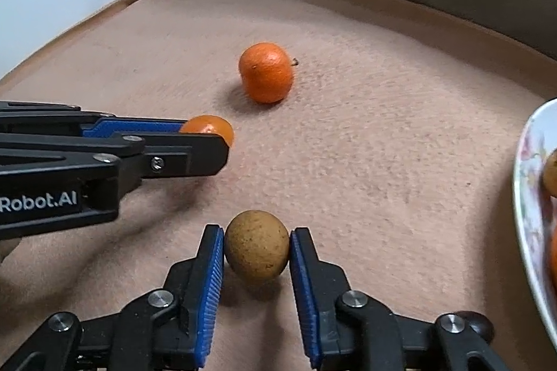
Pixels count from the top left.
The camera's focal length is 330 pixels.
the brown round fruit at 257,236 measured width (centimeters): 2.6
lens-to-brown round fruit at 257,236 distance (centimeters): 11.3
